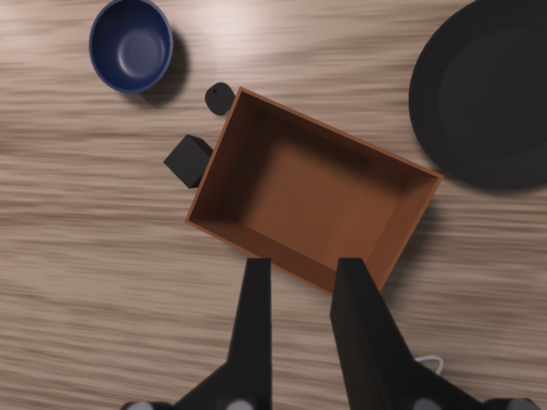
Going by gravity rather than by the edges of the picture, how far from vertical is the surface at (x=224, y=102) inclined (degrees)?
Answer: 90
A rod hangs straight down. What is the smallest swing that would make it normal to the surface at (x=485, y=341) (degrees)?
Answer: 0
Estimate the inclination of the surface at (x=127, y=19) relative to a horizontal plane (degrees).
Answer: 42
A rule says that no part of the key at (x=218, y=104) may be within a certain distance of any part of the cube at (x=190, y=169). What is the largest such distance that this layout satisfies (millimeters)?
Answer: 27
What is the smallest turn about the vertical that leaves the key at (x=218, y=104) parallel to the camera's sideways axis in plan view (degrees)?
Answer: 57
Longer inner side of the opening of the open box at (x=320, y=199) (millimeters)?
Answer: 150
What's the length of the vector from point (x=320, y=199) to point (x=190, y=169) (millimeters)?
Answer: 121
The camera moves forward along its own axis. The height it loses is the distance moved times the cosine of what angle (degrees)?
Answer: 11
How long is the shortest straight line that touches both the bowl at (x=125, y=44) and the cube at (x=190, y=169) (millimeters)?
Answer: 59
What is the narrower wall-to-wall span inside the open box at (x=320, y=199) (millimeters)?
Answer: 107
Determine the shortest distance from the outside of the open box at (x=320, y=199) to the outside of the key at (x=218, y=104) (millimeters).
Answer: 6
